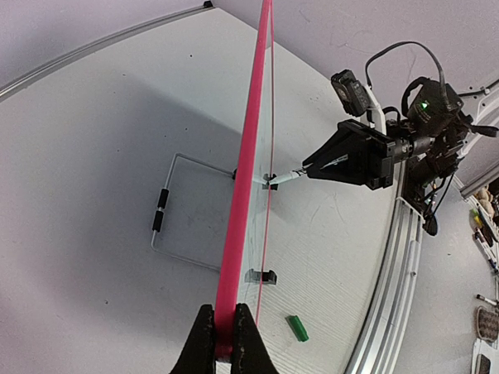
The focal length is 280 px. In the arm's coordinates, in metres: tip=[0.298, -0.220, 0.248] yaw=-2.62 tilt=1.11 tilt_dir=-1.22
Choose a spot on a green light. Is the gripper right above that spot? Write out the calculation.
Green light: at (424, 105)
Where the gripper would land: (159, 334)
Gap right in the picture ≈ 0.248 m
Gap up in the picture ≈ 0.215 m
Picture right, in the arm's axes = (cos(yaw), sin(yaw)) = (cos(-2.62), sin(-2.62)) = (-0.867, -0.498)
Picture up, in the arm's axes = (-sin(yaw), cos(yaw)) = (0.498, -0.867)
Move = gap right · picture right + gap up · picture up = 0.248 · (-0.867, -0.498) + 0.215 · (0.498, -0.867) = (-0.108, -0.310) m
Goal = tip + move = (0.298, -0.220) + (-0.108, -0.310) = (0.190, -0.530) m
Length of the move = √((-0.108)² + (-0.310)²) = 0.328 m
Lined up (within 0.02 m)? 0.328 ≥ 0.02, so no
